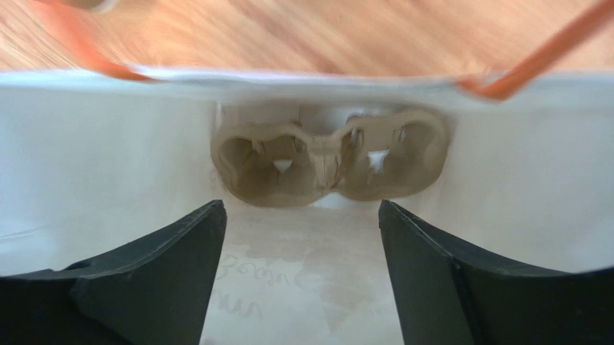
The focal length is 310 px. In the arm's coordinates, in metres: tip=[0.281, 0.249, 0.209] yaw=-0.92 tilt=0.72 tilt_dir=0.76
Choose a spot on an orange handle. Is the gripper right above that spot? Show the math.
Orange handle: pixel (583, 28)
Where the gripper would land: (318, 166)
Gap right in the image ≈ 0.245 m
Gap up in the image ≈ 0.124 m
Image right, in the arm's axes = (cos(yaw), sin(yaw)) = (cos(-0.92), sin(-0.92)) = (0.606, -0.796)
Image up, in the arm's axes = (-sin(yaw), cos(yaw)) = (0.796, 0.606)
Move = gap right × image right + gap up × image up = 0.245 × (0.606, -0.796) + 0.124 × (0.796, 0.606) = (0.247, -0.120) m
Target = tip + move = (0.281, 0.249) + (0.247, -0.120) = (0.528, 0.129) m
Distance to move = √(0.247² + (-0.120)²) = 0.275 m
Lined up (within 0.02 m)? 0.275 ≥ 0.02, so no
